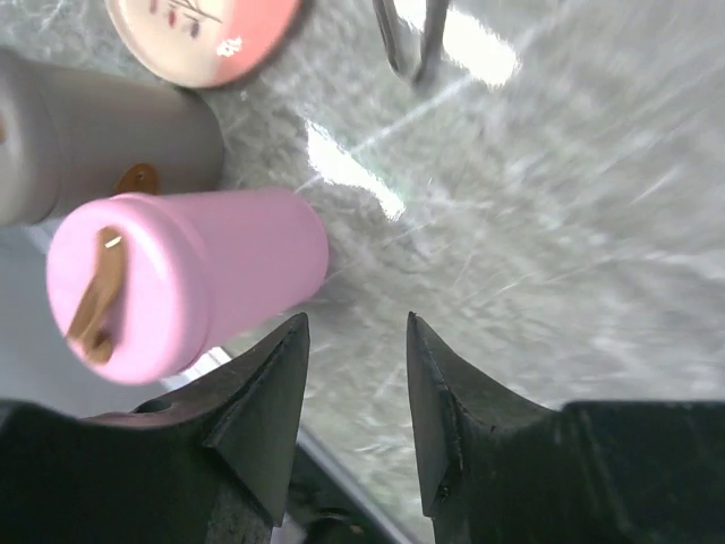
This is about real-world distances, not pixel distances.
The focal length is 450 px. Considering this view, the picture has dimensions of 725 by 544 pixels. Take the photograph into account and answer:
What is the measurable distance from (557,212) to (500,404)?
25.3 centimetres

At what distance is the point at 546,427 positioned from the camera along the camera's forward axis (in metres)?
0.04

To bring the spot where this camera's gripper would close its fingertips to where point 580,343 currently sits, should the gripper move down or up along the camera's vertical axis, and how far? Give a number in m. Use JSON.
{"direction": "down", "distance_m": 0.034}

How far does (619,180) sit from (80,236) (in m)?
0.32

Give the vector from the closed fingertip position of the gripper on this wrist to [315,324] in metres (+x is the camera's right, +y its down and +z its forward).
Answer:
(-0.043, 0.030, 0.242)

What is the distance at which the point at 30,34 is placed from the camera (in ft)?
1.47

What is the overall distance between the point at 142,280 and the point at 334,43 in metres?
0.22

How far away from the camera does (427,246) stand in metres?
0.34

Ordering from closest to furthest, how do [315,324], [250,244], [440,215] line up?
1. [250,244]
2. [440,215]
3. [315,324]

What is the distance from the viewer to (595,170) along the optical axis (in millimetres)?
285

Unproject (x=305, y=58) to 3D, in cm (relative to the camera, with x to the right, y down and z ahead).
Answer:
(-5.1, -16.4, 34.4)

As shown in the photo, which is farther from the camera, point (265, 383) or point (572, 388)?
point (572, 388)

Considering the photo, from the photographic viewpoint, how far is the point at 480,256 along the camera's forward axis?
32.5 cm

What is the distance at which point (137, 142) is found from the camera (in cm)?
31.0

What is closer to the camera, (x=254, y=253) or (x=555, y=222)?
(x=254, y=253)

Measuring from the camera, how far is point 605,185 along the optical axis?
0.936 ft

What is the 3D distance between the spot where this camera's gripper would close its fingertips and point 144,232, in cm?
14.1

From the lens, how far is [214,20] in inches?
14.09

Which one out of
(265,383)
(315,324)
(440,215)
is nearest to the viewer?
(265,383)

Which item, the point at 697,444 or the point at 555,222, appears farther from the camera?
the point at 555,222

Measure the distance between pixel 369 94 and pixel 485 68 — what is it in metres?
0.08

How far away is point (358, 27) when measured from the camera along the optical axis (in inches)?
12.74

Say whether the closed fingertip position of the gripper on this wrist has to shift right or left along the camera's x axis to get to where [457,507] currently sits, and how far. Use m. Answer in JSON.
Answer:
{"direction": "right", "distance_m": 0.018}

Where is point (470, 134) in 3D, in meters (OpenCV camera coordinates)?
(0.069, -0.094, 0.310)

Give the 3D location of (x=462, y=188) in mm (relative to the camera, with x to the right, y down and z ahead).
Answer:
(66, -58, 319)

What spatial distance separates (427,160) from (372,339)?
15.1cm

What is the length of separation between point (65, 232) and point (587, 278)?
32.4cm
